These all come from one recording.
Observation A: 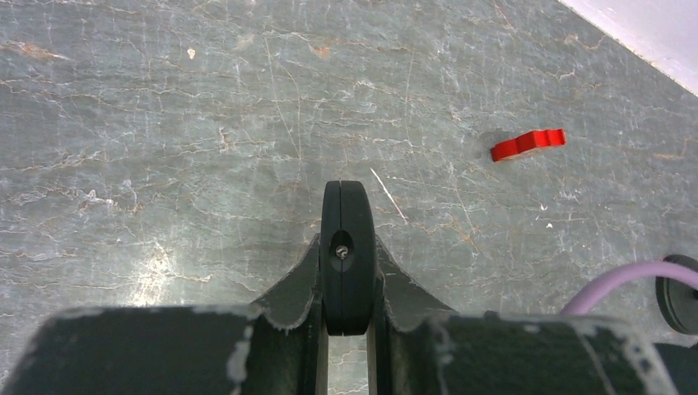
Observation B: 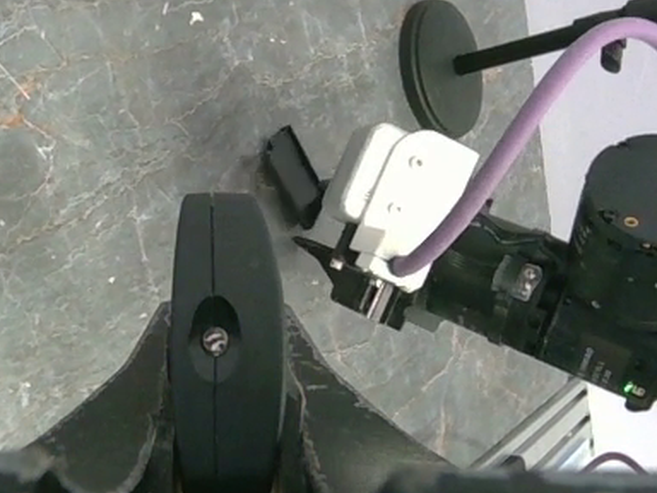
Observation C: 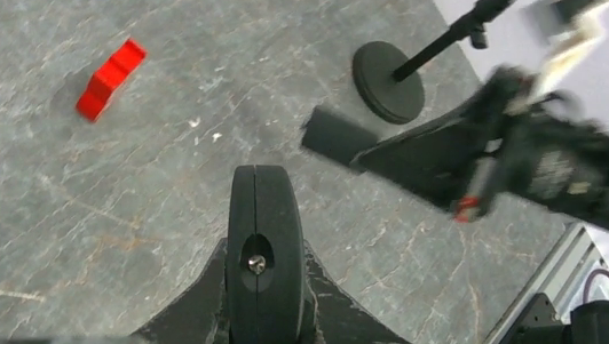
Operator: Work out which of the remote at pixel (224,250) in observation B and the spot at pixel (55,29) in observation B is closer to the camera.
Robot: Looks like the remote at pixel (224,250) in observation B.
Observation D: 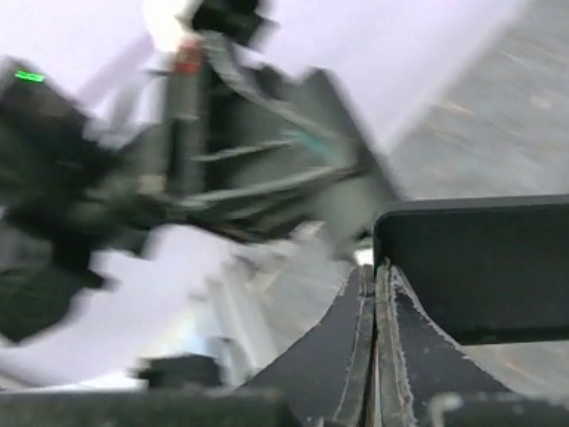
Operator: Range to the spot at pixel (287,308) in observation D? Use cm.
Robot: It's roughly 72.0 centimetres from the lens.
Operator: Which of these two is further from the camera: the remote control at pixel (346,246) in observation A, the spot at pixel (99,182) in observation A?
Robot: The spot at pixel (99,182) in observation A lies farther out.
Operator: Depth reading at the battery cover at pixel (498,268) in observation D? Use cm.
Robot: The battery cover at pixel (498,268) in observation D sits about 14.7 centimetres away.
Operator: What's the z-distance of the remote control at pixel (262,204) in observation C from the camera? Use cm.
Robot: It's about 8.7 centimetres away.
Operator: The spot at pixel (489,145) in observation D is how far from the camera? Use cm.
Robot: 62.3 centimetres from the camera.
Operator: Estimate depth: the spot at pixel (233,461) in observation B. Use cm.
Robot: It's about 9.0 centimetres away.
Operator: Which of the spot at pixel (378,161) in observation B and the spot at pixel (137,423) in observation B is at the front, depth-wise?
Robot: The closer one is the spot at pixel (137,423) in observation B.
